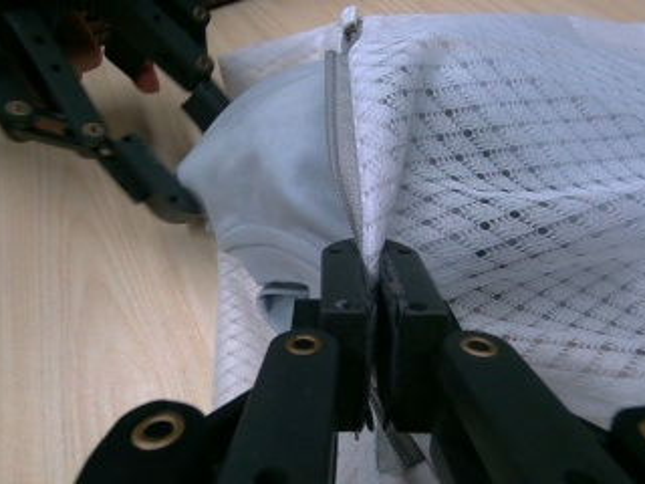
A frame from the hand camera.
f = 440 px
> depth of the spot at pixel column 416, row 156 relative to the spot at pixel column 476, row 353, how much more
by 0.059 m
> Find the real distance, not the image one, between the spot at pixel column 117, row 345 and the spot at pixel column 41, row 253.
I'd say 0.072 m.
> Is the spot at pixel column 454, row 168 further back in the scene than the spot at pixel column 11, row 206?
No
> What's the depth of the spot at pixel column 59, row 138 in this frame?
It's about 0.158 m away.
> If I'm looking through this camera, how far away is the grey zipper tape at column 345, row 152?
I'd estimate 0.117 m.
> What's the spatial distance between the grey zipper tape at column 345, row 152 and the spot at pixel column 476, row 353?
That's roughly 0.068 m.
> Depth-wise, the spot at pixel column 41, row 253 or the spot at pixel column 117, row 345: which comes first?
The spot at pixel column 117, row 345 sits closer.
